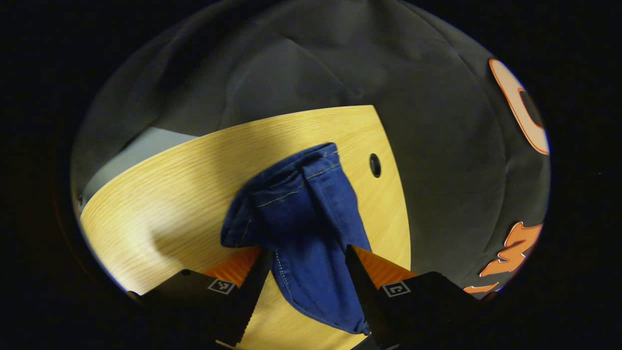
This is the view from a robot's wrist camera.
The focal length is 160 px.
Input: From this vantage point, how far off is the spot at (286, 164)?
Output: 17cm.
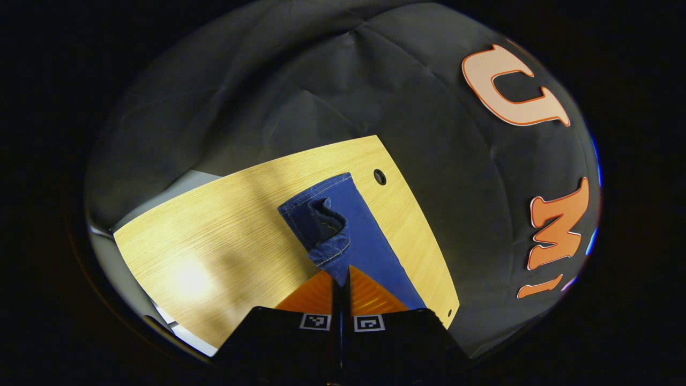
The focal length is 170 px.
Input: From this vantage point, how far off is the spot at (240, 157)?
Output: 82cm.
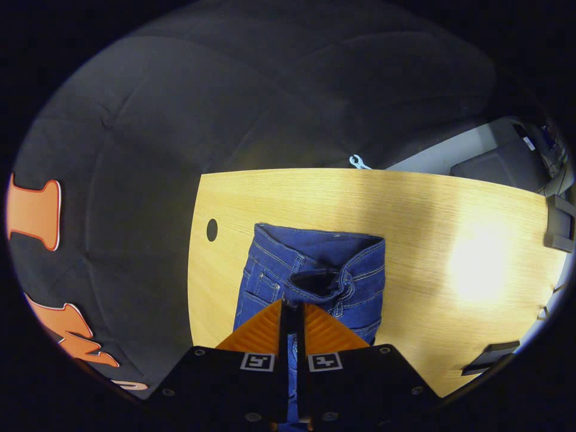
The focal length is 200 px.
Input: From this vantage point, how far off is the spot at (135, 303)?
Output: 32cm.
